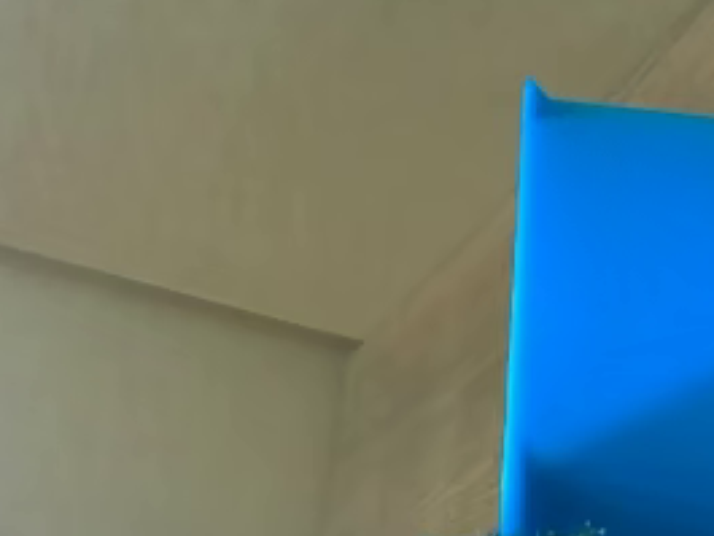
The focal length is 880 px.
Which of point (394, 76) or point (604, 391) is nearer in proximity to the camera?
point (604, 391)

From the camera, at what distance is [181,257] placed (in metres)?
0.990

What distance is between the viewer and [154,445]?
3.399 feet

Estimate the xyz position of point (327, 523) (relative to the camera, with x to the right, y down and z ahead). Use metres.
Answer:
(-0.031, 0.305, 1.068)

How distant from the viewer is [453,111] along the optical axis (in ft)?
2.372

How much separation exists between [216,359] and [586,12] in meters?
0.657

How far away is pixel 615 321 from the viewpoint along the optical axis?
0.320ft

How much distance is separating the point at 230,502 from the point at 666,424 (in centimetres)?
99.7

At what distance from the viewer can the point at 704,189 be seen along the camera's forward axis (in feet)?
0.344

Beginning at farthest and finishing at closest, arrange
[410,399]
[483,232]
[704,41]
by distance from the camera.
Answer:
[410,399]
[483,232]
[704,41]

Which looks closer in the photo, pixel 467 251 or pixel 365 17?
pixel 365 17

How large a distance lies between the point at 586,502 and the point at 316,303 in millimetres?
958

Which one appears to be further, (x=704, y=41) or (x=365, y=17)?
(x=365, y=17)

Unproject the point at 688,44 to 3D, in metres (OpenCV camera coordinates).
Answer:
(0.230, -0.157, 0.580)

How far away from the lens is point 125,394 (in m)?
1.047

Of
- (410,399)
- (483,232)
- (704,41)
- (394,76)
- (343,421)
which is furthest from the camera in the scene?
(343,421)

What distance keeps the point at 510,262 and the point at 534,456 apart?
0.689 meters

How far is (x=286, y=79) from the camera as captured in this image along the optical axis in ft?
2.365

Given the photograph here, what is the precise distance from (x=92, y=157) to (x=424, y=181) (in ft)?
0.978

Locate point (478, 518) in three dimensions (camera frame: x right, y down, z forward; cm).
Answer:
(9.9, 20.3, 70.4)

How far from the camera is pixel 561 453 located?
95 millimetres

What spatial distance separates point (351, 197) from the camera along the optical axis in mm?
855

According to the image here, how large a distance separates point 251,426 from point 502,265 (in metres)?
0.434
